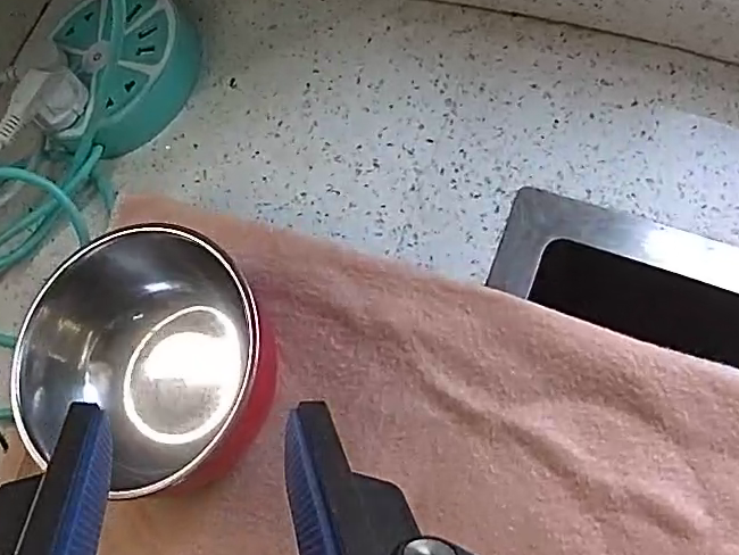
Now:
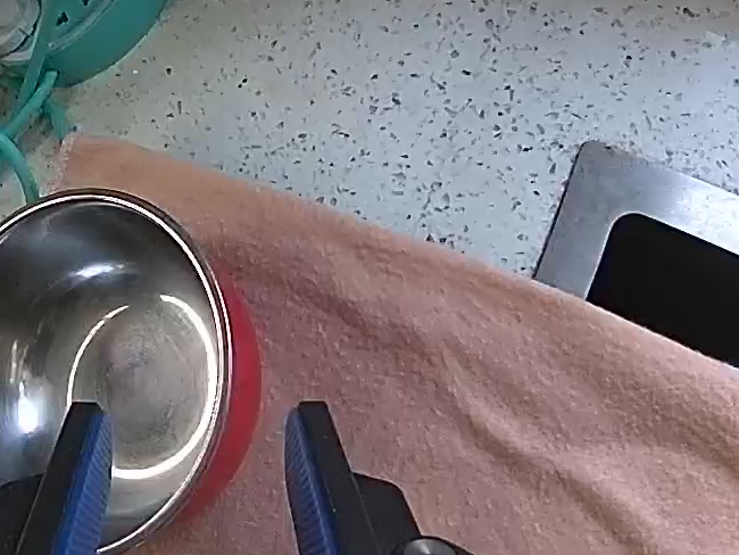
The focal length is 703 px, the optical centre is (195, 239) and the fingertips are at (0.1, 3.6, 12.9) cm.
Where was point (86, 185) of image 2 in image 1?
[144, 222]
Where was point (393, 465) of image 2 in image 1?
[379, 428]
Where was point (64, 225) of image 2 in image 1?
[129, 249]
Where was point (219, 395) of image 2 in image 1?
[244, 378]
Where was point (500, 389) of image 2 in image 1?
[457, 364]
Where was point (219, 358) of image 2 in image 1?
[246, 348]
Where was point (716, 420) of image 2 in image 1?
[624, 376]
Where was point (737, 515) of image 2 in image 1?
[651, 450]
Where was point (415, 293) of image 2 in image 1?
[391, 299]
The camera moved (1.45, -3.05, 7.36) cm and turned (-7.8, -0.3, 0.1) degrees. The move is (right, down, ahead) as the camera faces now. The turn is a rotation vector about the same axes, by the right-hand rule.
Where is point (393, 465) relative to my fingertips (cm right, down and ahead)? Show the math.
Same point in image 1: (379, 428)
Lens distortion: significant, but it mostly cancels in the depth
With the camera's turn undone = (379, 428) rotated by (7.8, 0.3, -0.1) degrees = (378, 328)
Disparity in y = 328 - 465 = -137 px
Pixels from centre = 328 - 239 = 89 px
Depth = (focal length · move down - pixels from centre · move ahead) / disparity = (703 · (-3.05) - 89 · 7.36) / (-137) = (-2144.15 - 655.04) / (-137) = -2799.19 / (-137) = 20.4 cm
Right of the camera ≈ 6.2 cm
Down from the camera ≈ 7.0 cm
Offset = (right, down, depth) - fingertips = (6.2, 7.0, 20.4) - (0.1, 3.6, 12.9) = (6.1, 3.4, 7.5) cm
Between the fingers? no
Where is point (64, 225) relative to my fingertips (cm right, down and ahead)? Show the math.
Same point in image 1: (129, 249)
Lens distortion: small
With the camera's turn undone = (129, 249) rotated by (7.8, 0.3, -0.1) degrees = (132, 153)
Disparity in y = 153 - 225 = -72 px
Pixels from centre = 153 - 239 = -86 px
Depth = (focal length · move down - pixels from centre · move ahead) / disparity = (703 · (-3.05) - (-86) · 7.36) / (-72) = (-2144.15 - (-632.96)) / (-72) = -1511.19 / (-72) = 21.0 cm
Right of the camera = (x - centre x) · depth / focal length = (64 - 195) · 21.0 / 703 = -3.9 cm
Down from the camera = (y - centre y) · depth / focal length = (225 - 239) · 21.0 / 703 = -0.4 cm
Offset = (right, down, depth) - fingertips = (-3.9, -0.4, 21.0) - (0.1, 3.6, 12.9) = (-4.0, -4.0, 8.1) cm
Between the fingers? no
